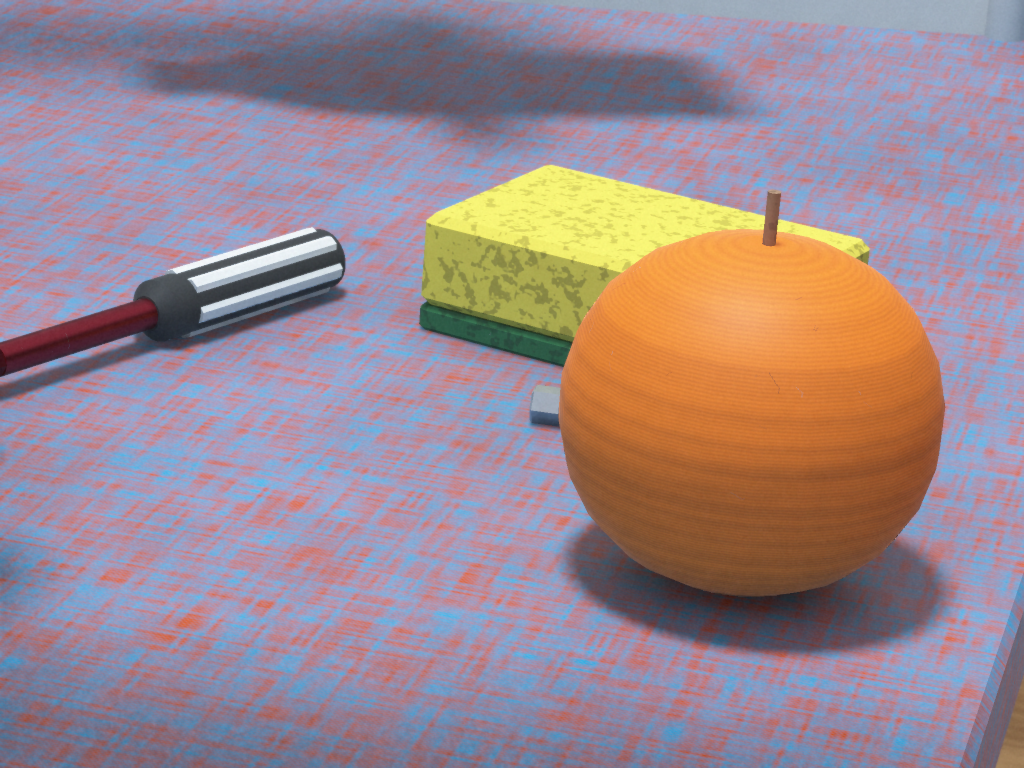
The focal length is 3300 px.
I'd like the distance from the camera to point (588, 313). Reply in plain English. Along the camera's viewing axis, point (588, 313) is 62.2 centimeters out.
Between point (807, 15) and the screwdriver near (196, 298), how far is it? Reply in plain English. The vector from the screwdriver near (196, 298) to point (807, 15) has a length of 37.6 centimeters.
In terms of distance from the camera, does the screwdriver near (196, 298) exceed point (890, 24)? No.
